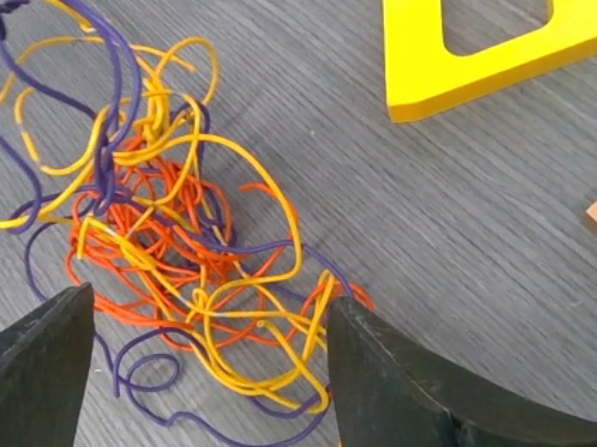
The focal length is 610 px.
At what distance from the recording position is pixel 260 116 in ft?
0.804

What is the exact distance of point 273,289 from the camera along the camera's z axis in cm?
22.5

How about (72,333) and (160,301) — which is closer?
(72,333)

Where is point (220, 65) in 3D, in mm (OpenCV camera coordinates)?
(-33, -66, 255)

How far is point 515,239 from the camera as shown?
21.0 cm

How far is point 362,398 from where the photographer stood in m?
0.112

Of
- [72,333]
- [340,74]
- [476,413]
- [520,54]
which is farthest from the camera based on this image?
[340,74]

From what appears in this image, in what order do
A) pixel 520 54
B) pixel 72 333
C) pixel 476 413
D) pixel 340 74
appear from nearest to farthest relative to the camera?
1. pixel 476 413
2. pixel 72 333
3. pixel 520 54
4. pixel 340 74

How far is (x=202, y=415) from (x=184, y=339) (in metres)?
0.029

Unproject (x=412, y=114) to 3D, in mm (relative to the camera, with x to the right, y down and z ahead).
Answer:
(39, -38, 223)

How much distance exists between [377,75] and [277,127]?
0.042 meters

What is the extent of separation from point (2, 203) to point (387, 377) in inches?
9.09

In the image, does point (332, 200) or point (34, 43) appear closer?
point (332, 200)

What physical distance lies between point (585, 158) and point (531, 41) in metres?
0.042

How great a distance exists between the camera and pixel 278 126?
0.242m

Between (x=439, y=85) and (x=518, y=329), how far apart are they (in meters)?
0.084

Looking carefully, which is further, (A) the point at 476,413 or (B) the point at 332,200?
(B) the point at 332,200

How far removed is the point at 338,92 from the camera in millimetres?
239

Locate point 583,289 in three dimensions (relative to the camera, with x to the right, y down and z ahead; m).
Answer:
(0.087, 0.021, 0.201)

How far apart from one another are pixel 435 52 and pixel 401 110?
0.022 m

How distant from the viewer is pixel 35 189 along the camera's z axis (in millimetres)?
240

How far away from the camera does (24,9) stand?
29.4 cm

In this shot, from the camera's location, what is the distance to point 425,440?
0.260 ft
